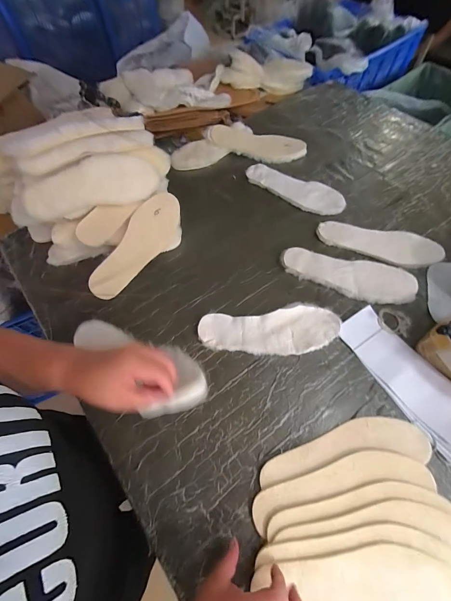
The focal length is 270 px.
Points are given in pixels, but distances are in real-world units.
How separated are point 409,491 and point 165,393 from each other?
387 mm

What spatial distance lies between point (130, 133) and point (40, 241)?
331 millimetres

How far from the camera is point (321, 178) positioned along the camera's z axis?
0.76 metres

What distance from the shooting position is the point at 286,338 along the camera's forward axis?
0.52m

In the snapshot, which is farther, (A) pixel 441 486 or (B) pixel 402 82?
(B) pixel 402 82

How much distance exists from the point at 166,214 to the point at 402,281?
529 millimetres

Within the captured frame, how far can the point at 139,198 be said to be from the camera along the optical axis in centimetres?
59.6

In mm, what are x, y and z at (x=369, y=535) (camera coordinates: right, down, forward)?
(197, 321, 371)

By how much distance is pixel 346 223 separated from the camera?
26.70 inches

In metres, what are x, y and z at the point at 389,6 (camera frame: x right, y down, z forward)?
(0.717, -1.292, 1.191)

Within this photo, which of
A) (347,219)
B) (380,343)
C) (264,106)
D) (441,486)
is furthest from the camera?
(264,106)

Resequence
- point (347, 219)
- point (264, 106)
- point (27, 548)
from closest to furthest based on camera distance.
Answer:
point (27, 548) → point (347, 219) → point (264, 106)

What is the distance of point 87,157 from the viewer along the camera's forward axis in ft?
1.81

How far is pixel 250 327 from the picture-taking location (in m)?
0.54

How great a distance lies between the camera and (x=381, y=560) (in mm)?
356

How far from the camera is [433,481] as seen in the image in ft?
1.34

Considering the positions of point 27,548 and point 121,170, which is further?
point 121,170

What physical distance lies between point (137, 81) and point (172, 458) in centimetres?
115.2

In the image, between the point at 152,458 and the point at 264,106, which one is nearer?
the point at 152,458

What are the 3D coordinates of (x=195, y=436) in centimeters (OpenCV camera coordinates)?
(-5.1, 22.8, 45.6)

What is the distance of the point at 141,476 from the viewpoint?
42.5cm

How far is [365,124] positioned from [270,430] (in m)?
0.95

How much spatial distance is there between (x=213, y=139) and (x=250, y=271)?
443 millimetres
